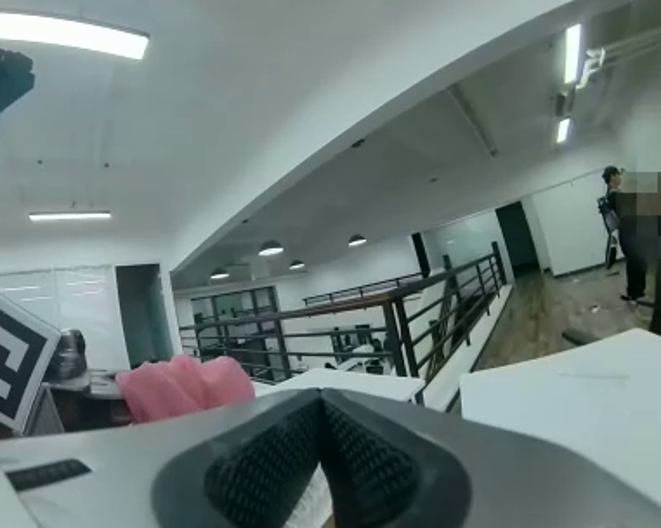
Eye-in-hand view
- What's the distance to the point at 349,280 from the camera position? No need to be exact.
- 6.8 metres
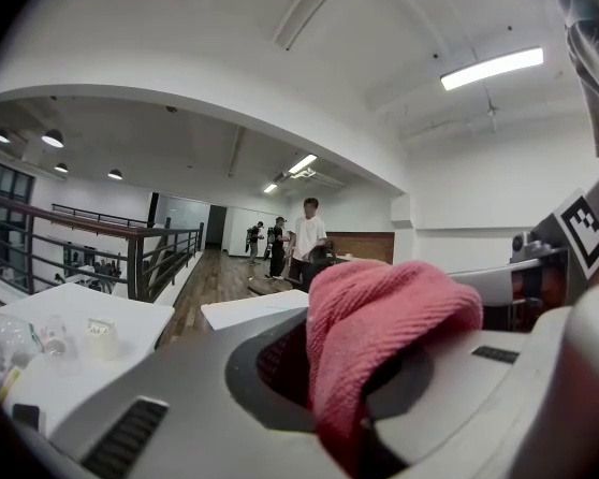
- What's the distance to the point at 361,216 from the camera position? No need to be exact.
- 3.7 metres
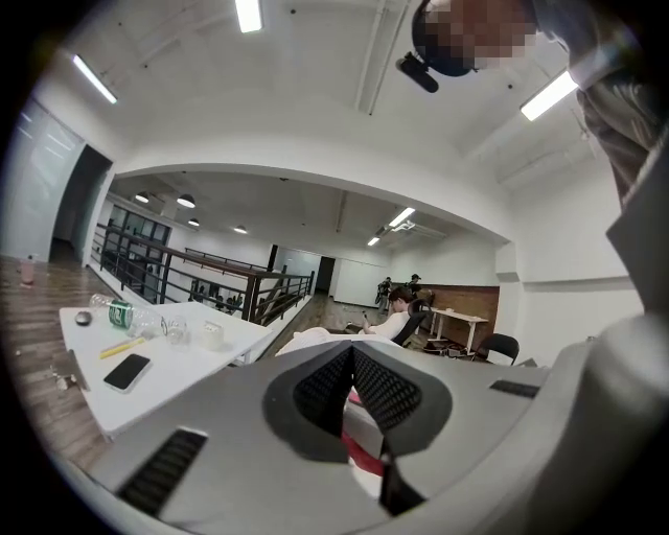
- What's the distance to the point at 428,158 from the camera position? No need to be exact.
- 1.7 metres
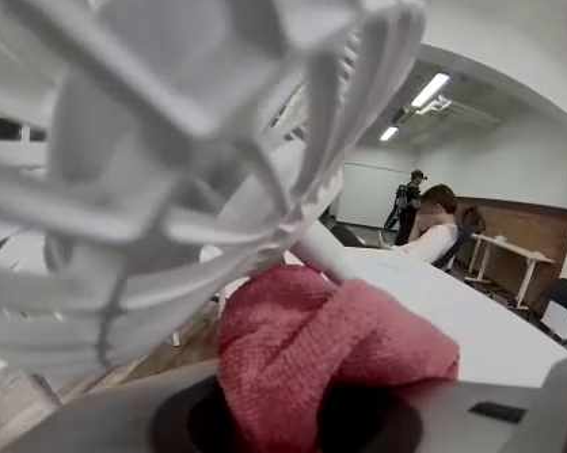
- What's the distance to the point at 419,102 from the camera position? No need to be exact.
- 2.8 metres
